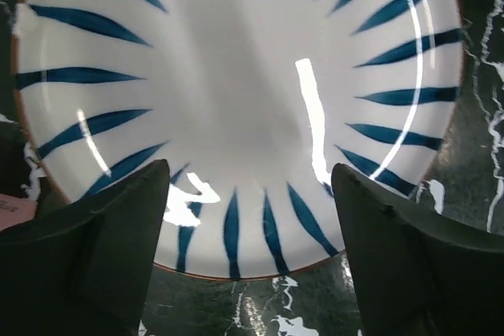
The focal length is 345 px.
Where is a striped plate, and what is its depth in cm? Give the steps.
Location: (238, 71)
Edges: (18, 96), (458, 96)
Apparent size = 458 - 18 = 440 px
True size ≈ 20.3 cm
Distance = focal length × true size / apparent size = 345 × 20.3 / 440 = 15.9 cm
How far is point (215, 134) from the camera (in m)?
0.172
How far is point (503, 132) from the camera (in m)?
0.205
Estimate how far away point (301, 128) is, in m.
0.177
